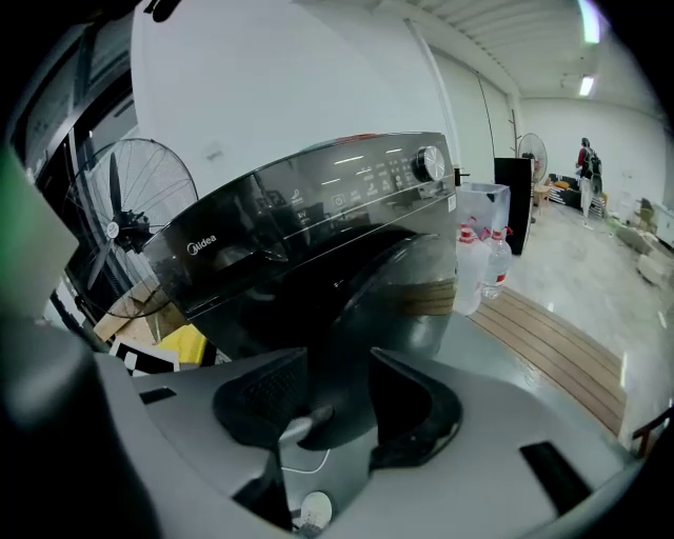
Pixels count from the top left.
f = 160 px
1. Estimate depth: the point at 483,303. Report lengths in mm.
About 844 mm
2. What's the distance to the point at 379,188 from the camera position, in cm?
About 21.3 cm
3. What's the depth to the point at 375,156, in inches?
About 7.7 in
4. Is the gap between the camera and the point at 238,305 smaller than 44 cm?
Yes
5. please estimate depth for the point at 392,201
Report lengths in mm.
About 228 mm
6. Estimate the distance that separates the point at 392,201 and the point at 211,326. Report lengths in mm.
About 348 mm
